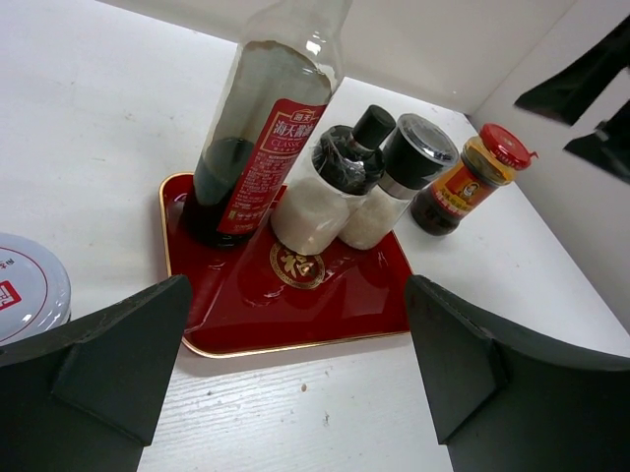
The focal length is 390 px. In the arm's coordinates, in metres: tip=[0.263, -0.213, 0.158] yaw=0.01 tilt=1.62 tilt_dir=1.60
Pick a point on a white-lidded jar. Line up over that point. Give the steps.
White-lidded jar: pixel (33, 277)
Where the gripper would land: (197, 405)
Error right in the image ≈ -0.094 m
Error up in the image ≈ 0.006 m
Image right, in the arm's axes = (cos(yaw), sin(yaw)) = (cos(0.01), sin(0.01)) = (1.000, 0.010)
Image up, in the arm's axes = (-sin(yaw), cos(yaw)) = (-0.010, 1.000)
Move = error right × image right + error up × image up = -0.094 × (1.000, 0.010) + 0.006 × (-0.010, 1.000) = (-0.094, 0.005) m
Goal = tip + move = (0.263, -0.213) + (-0.094, 0.005) = (0.169, -0.208) m
Distance to move = √((-0.094)² + 0.005²) = 0.094 m
Already lined up (within 0.02 m)? 0.094 ≥ 0.02, so no
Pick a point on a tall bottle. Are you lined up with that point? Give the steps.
Tall bottle: pixel (287, 69)
Where the gripper would land: (197, 405)
Error right in the image ≈ -0.020 m, ignoring height (the point only appears right of the landing spot because of the viewpoint)
Error up in the image ≈ 0.120 m
Image right, in the arm's axes = (cos(yaw), sin(yaw)) = (cos(0.01), sin(0.01)) = (1.000, 0.010)
Image up, in the arm's axes = (-sin(yaw), cos(yaw)) = (-0.010, 1.000)
Move = error right × image right + error up × image up = -0.020 × (1.000, 0.010) + 0.120 × (-0.010, 1.000) = (-0.021, 0.120) m
Goal = tip + move = (0.263, -0.213) + (-0.021, 0.120) = (0.242, -0.093) m
Distance to move = √((-0.021)² + 0.120²) = 0.122 m
Lined up (within 0.02 m)? 0.122 ≥ 0.02, so no
